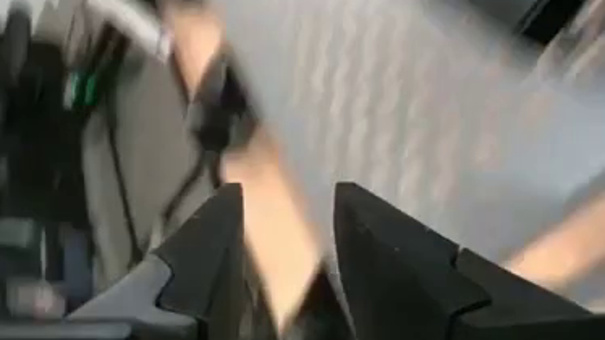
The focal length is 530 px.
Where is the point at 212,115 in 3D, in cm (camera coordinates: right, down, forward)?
(-8.6, -5.2, 49.4)

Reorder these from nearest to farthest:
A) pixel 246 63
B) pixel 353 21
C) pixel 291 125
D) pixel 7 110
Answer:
1. pixel 353 21
2. pixel 291 125
3. pixel 246 63
4. pixel 7 110

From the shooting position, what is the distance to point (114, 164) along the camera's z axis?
292.5 centimetres

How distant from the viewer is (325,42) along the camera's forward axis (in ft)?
0.63

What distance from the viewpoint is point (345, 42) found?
0.18 m

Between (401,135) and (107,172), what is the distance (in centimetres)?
305.5

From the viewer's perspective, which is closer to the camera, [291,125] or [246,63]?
[291,125]

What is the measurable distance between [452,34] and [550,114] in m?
0.04

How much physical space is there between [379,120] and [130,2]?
0.55 meters

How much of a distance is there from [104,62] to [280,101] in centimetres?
63.2

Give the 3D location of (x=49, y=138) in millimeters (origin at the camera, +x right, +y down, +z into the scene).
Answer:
(-394, -48, 782)

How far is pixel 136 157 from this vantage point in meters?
2.71

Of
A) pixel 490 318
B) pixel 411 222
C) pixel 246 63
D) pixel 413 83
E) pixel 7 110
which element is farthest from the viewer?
pixel 7 110

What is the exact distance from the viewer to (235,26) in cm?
24.0

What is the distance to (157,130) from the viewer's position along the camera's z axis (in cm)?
256.0

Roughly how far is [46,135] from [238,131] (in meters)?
0.45

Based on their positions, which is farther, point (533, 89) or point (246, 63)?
point (246, 63)

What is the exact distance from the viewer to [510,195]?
138mm

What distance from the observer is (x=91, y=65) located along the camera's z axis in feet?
2.55

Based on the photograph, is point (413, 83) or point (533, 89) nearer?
point (533, 89)

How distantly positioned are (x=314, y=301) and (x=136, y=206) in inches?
94.44

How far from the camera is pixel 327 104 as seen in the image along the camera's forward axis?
189 mm

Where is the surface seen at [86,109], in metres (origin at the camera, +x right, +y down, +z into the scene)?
(-0.343, -0.096, 0.801)
